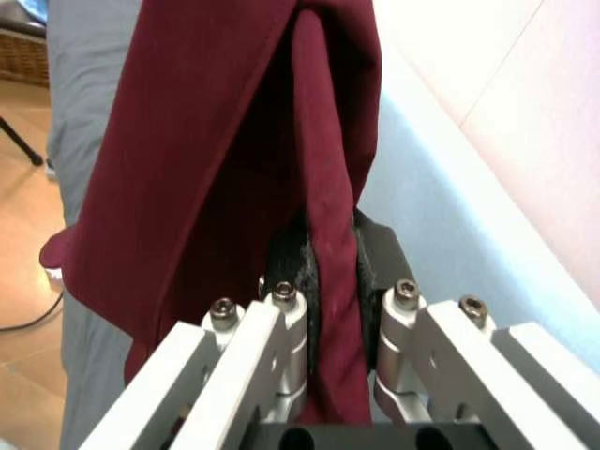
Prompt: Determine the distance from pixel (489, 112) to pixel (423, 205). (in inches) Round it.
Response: around 7 in

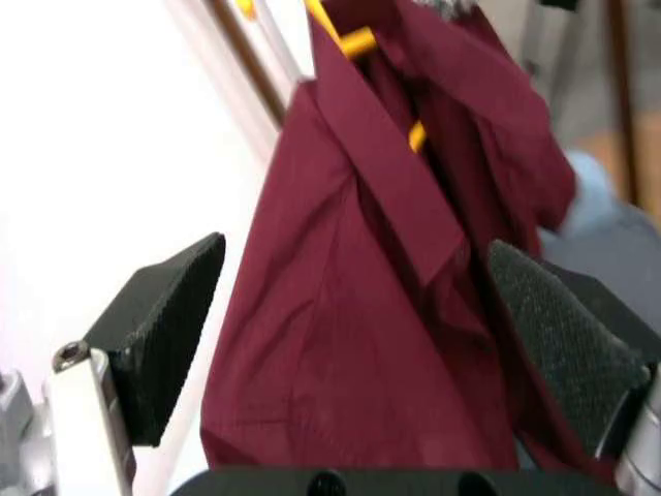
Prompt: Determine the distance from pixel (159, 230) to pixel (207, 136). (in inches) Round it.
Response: around 10 in

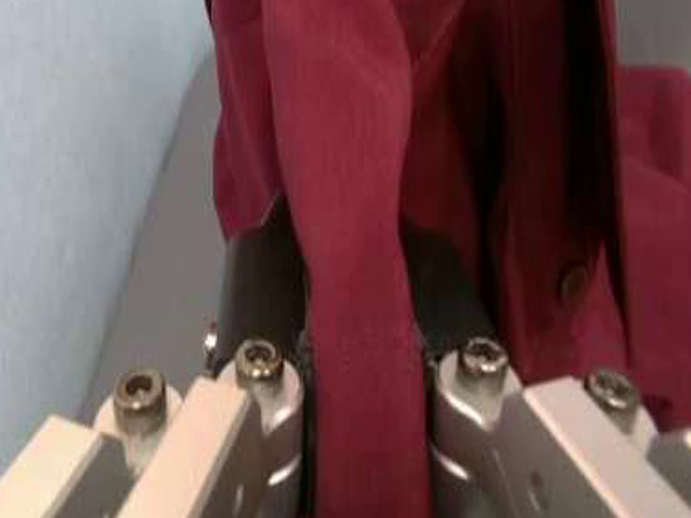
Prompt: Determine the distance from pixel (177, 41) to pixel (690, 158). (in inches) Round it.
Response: around 20 in

